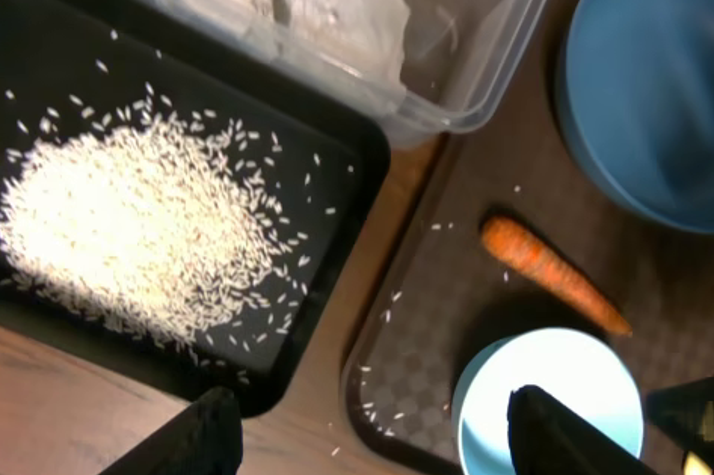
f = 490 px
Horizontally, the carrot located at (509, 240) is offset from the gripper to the right.
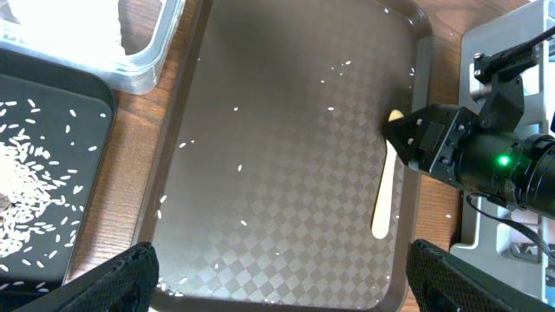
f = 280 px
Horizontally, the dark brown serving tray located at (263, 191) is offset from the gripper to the left.
